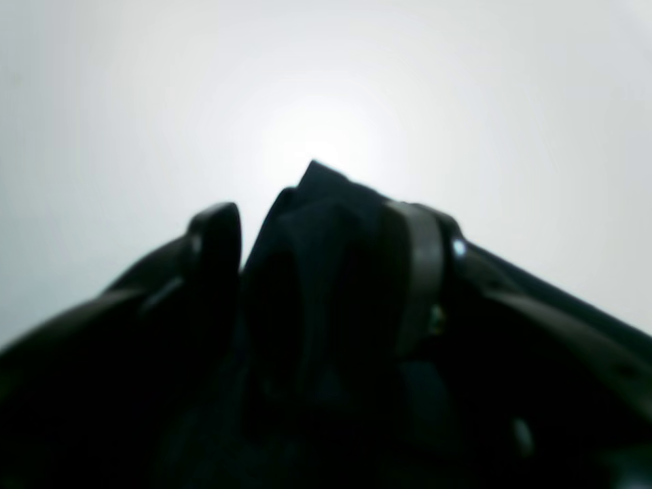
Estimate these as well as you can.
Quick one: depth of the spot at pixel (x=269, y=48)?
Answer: Approximately 17.1 centimetres.
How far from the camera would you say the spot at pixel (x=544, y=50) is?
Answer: Depth: 20.4 centimetres.
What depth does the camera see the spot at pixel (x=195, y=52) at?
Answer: I'd say 16.3 centimetres.
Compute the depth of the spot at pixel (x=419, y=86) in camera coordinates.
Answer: 18.2 centimetres, roughly.
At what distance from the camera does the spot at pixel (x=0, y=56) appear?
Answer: 14.6 centimetres.
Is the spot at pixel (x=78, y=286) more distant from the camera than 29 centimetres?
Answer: No
